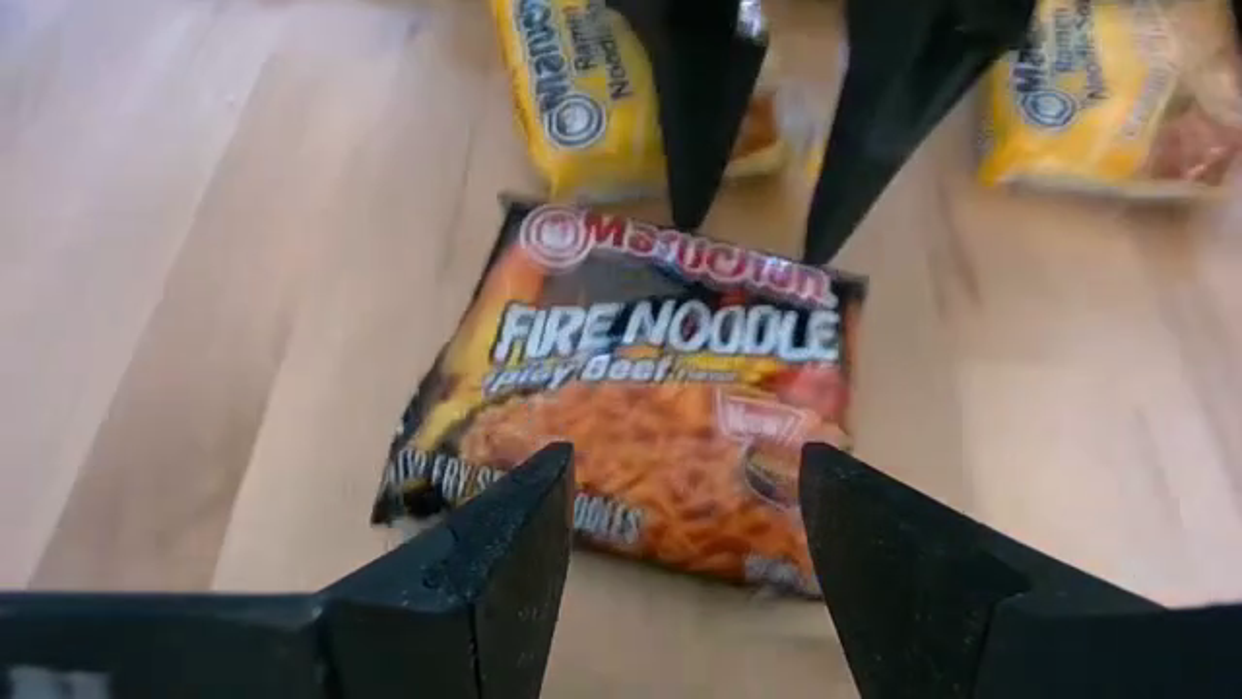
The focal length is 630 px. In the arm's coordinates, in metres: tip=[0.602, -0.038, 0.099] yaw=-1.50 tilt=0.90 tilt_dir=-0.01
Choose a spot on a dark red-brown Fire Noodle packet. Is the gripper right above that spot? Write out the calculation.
Dark red-brown Fire Noodle packet: at (651, 399)
Going straight down, the gripper lands at: (633, 581)
Offset right in the picture ~ 0.002 m
Offset up in the picture ~ 0.043 m
Picture right, in the arm's axes = (cos(yaw), sin(yaw)) = (cos(-1.50), sin(-1.50)) = (0.071, -0.997)
Picture up, in the arm's axes = (-sin(yaw), cos(yaw)) = (0.997, 0.071)
Move = offset right * picture right + offset up * picture up = 0.002 * (0.071, -0.997) + 0.043 * (0.997, 0.071) = (0.043, 0.001) m
Target = tip + move = (0.602, -0.038) + (0.043, 0.001) = (0.645, -0.037) m
Distance to move = sqrt(0.043**2 + 0.001**2) = 0.043 m
Lined up (within 0.02 m)? 0.043 >= 0.02, so no
